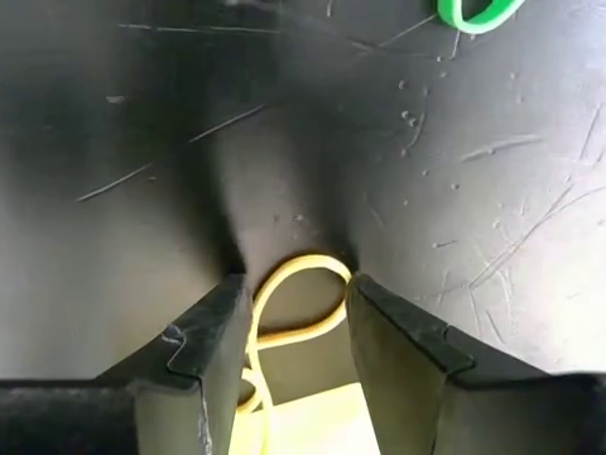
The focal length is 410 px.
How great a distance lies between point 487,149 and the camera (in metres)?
0.101

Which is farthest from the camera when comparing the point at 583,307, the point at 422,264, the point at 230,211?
the point at 583,307

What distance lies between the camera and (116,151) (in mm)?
83

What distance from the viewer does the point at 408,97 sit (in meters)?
0.091

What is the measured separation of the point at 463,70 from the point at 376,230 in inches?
1.63

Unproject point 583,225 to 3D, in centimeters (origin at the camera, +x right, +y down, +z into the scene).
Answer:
(7.8, -0.1, 12.1)

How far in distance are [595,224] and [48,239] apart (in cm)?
14.4

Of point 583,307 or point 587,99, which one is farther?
point 583,307

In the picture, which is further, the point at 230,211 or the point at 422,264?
the point at 422,264

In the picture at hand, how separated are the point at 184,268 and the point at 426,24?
0.076 metres

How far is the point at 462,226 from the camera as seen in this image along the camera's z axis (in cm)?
11.2

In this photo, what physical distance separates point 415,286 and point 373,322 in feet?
0.127

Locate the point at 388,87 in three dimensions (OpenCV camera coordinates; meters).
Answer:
(0.018, -0.030, 0.088)

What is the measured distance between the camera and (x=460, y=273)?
121 millimetres

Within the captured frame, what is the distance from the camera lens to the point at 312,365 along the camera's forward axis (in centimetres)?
12.9

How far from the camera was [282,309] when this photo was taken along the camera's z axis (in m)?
0.114

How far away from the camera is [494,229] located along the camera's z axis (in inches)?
4.53
